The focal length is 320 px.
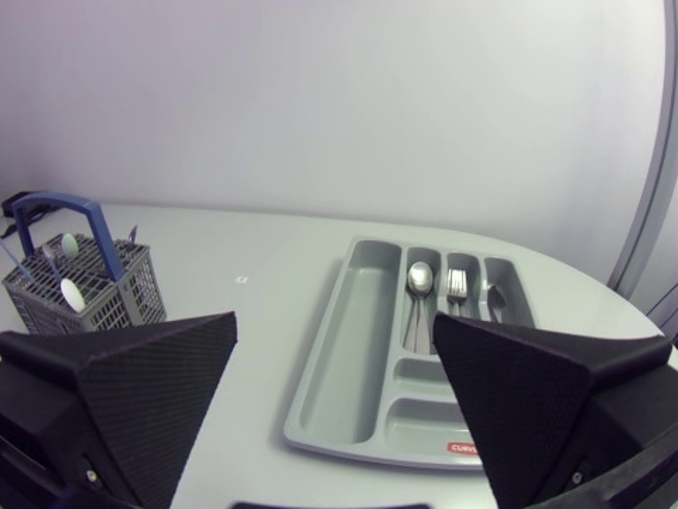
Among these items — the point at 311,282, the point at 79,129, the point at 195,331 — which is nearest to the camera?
the point at 195,331

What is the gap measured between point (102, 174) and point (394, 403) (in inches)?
37.69

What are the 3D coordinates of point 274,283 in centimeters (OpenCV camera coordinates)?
(-10.4, 4.8, 51.5)

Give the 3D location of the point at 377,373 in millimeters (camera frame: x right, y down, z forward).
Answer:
(46, 142, 362)

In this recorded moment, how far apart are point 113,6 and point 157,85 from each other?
0.30m

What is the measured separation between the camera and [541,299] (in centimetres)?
49.0

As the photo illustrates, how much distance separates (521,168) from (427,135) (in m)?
0.24

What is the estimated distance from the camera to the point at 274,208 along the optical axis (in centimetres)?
75.1

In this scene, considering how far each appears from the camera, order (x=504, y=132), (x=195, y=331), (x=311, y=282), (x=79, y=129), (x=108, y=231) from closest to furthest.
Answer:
(x=195, y=331), (x=108, y=231), (x=311, y=282), (x=504, y=132), (x=79, y=129)

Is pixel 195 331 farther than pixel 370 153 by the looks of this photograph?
No

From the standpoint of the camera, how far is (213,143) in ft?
2.22

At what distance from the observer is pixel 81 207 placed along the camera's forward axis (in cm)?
25.1

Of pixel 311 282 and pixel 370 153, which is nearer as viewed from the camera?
pixel 311 282

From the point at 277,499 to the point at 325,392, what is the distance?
137 millimetres

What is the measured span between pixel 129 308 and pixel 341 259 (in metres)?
0.37

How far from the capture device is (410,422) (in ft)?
0.98

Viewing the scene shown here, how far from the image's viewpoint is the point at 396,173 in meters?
0.68

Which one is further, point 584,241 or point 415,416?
point 584,241

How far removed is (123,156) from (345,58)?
2.091 feet

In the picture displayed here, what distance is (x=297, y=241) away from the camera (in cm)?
63.5

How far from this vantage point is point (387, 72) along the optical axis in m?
0.56

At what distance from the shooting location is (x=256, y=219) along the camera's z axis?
71.3 centimetres

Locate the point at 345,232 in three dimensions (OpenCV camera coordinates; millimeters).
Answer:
(13, -46, 679)
